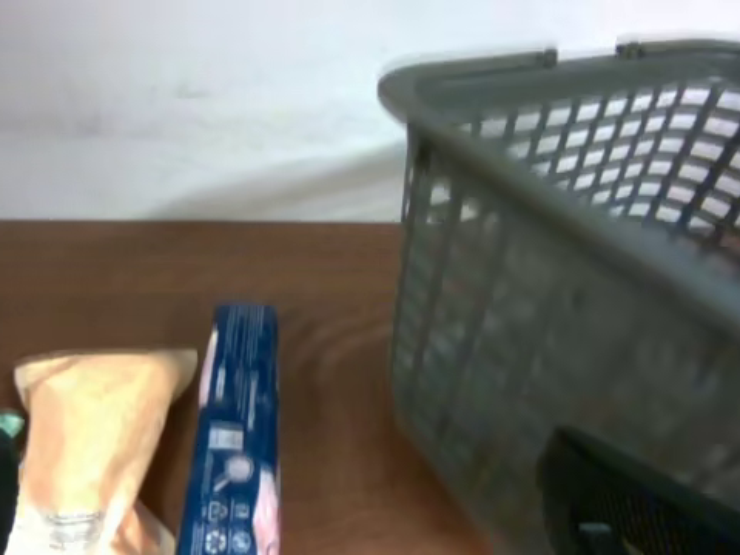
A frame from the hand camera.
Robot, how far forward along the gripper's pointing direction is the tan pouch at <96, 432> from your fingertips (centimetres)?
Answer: 22.1 cm
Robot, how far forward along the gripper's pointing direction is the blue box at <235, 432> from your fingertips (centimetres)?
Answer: 18.7 cm
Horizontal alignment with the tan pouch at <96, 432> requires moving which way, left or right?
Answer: left
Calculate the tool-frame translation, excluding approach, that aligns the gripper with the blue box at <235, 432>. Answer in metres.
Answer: 0.042 m left / 0.169 m down
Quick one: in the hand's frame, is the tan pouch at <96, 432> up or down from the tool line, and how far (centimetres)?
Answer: 20.3 cm down
